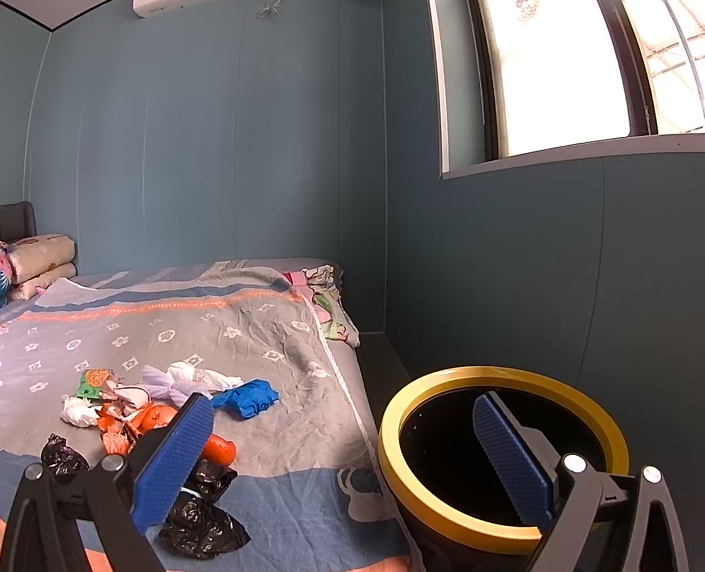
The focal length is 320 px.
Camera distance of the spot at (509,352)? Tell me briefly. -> Estimated at 25.9 inches.
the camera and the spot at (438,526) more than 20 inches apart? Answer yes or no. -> No.
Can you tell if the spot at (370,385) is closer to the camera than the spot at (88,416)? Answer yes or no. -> No.
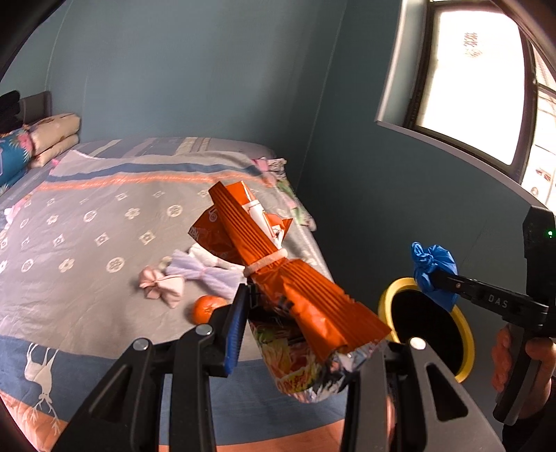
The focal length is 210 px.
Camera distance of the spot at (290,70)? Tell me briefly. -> Estimated at 50.2 inches.
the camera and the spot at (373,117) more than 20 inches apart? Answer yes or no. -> Yes.
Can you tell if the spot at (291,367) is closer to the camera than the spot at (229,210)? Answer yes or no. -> Yes.
